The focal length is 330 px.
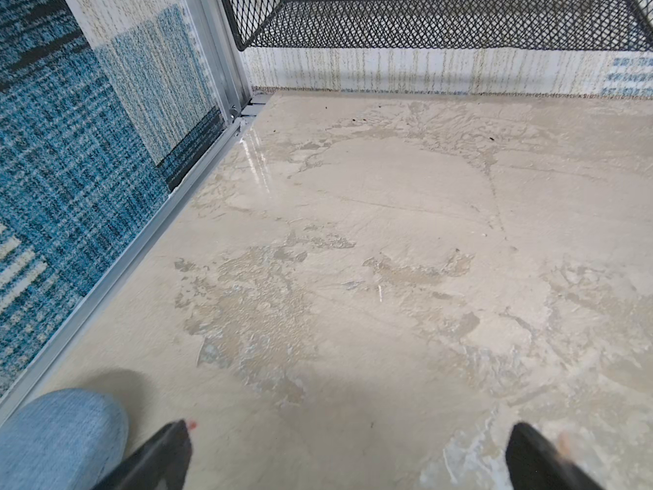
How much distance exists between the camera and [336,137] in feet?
1.132

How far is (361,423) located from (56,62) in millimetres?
332

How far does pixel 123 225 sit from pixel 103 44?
0.152 meters

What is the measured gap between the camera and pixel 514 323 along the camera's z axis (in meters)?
0.186

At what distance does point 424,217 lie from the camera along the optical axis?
253 mm

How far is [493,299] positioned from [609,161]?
179mm

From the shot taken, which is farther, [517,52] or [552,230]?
[517,52]

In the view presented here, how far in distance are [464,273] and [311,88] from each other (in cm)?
32.6

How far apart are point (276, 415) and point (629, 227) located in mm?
261

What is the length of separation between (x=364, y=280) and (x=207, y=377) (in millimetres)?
110

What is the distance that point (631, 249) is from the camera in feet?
0.678

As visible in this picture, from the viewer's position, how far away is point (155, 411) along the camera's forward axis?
18.5 centimetres

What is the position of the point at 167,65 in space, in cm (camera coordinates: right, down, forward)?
(-17.2, -18.2, 37.6)

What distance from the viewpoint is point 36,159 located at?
0.267 meters

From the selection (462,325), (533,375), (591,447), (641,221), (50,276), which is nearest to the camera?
(591,447)

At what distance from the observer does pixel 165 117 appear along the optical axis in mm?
382

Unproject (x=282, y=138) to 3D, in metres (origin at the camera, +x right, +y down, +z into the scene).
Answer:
(-0.046, -0.105, 0.357)

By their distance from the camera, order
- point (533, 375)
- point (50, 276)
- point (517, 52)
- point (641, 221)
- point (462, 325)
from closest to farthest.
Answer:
1. point (533, 375)
2. point (462, 325)
3. point (641, 221)
4. point (50, 276)
5. point (517, 52)

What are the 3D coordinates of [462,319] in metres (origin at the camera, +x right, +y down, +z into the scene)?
(0.082, 0.042, 0.193)

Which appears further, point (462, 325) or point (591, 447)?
point (462, 325)

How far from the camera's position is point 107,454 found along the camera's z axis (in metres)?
0.153

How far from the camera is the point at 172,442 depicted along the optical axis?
3.53 inches

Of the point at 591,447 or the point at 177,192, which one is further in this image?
the point at 177,192
